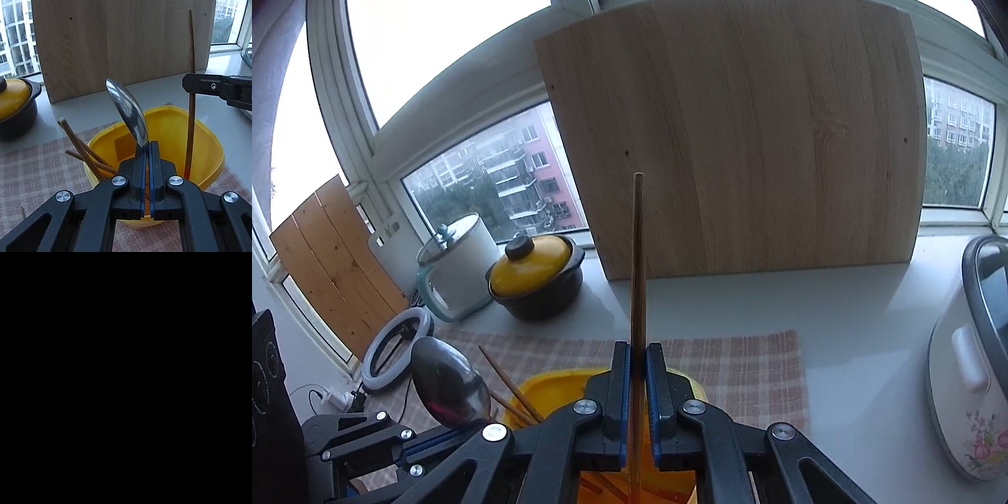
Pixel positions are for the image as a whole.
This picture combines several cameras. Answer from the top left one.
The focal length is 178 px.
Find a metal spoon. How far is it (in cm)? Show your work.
Position in the image: (129, 112)
Endpoints: (120, 116), (139, 106)
Apparent size = √((139 − 120)² + (116 − 106)²) = 21 px
True size ≈ 1.4 cm
Depth = focal length × true size / apparent size = 178 × 1.4 / 21 = 11.9 cm
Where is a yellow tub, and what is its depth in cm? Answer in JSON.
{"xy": [214, 149], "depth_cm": 19.7}
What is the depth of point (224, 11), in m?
0.719
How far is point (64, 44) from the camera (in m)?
0.371
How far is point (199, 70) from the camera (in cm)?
63.5
